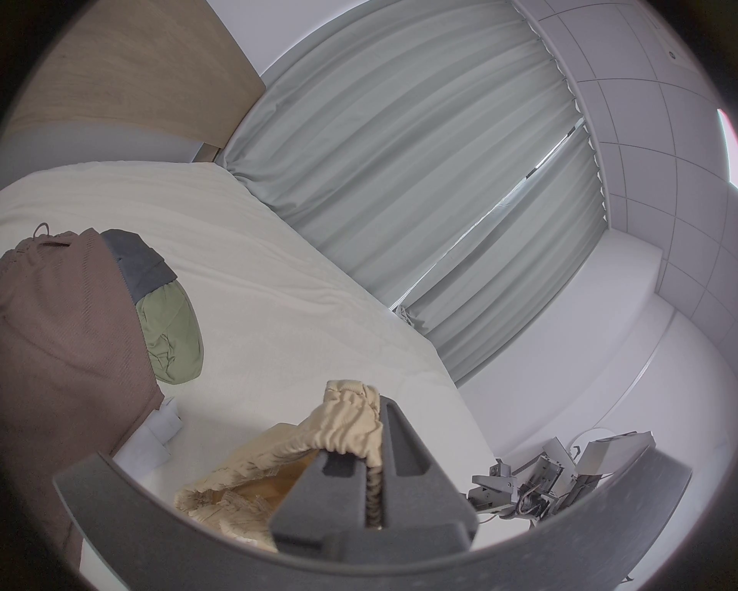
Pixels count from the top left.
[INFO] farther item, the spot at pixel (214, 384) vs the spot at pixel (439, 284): spot at pixel (439, 284)
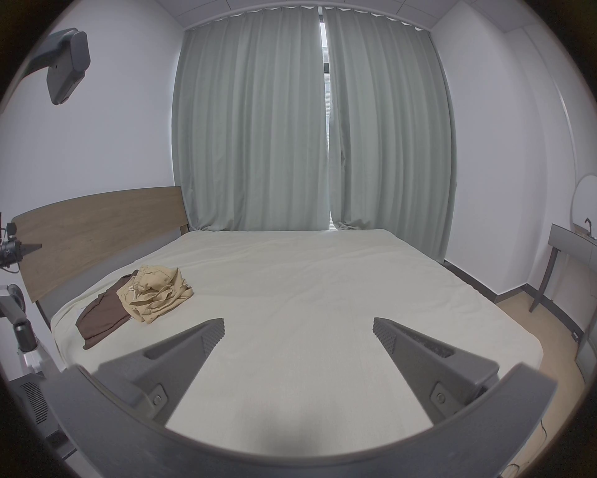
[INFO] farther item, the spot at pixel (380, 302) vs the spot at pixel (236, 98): spot at pixel (236, 98)
